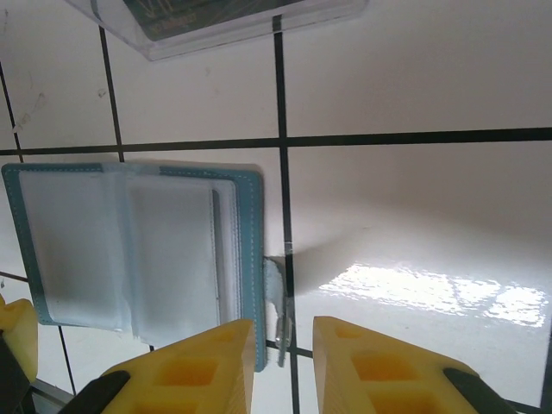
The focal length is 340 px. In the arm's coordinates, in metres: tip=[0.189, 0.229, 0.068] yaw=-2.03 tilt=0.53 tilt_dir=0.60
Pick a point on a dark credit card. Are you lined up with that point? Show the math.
Dark credit card: pixel (190, 13)
Going straight down, the gripper lands at: (345, 265)
Offset right in the image ≈ -0.059 m
Offset up in the image ≈ 0.102 m
Image right, in the arm's axes = (cos(yaw), sin(yaw)) = (cos(-2.03), sin(-2.03)) = (-0.443, -0.896)
Image up, in the arm's axes = (-sin(yaw), cos(yaw)) = (0.896, -0.443)
Move = offset right · image right + offset up · image up = -0.059 · (-0.443, -0.896) + 0.102 · (0.896, -0.443) = (0.118, 0.008) m
New position = tip + move = (0.189, 0.229) + (0.118, 0.008) = (0.307, 0.237) m
Distance to move = √(0.118² + 0.008²) = 0.118 m
Lined up (within 0.02 m)? 0.118 ≥ 0.02, so no
